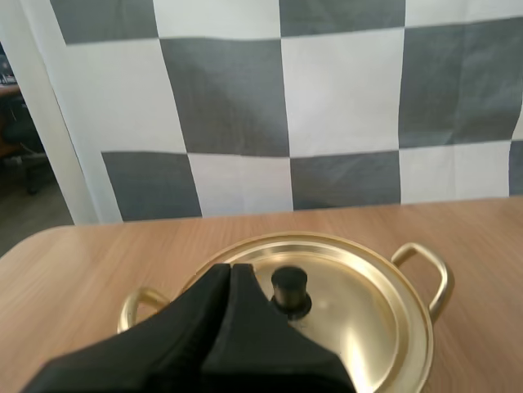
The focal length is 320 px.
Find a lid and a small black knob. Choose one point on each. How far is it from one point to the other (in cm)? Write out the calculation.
Lid: pixel (362, 311), depth ≈ 21.3 cm
Small black knob: pixel (291, 298), depth ≈ 19.7 cm
Gap in the image plane ≈ 5.1 cm
Depth gap = 21.3 − 19.7 = 1.6 cm
Distance = √(gap in the image plane² + depth gap²) = √(5.1² + 1.6²) = 5.3 cm
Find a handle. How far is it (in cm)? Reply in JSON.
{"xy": [149, 296], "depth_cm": 22.1}
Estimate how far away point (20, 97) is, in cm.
258.4
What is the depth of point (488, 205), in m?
0.437
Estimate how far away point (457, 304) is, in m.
0.291
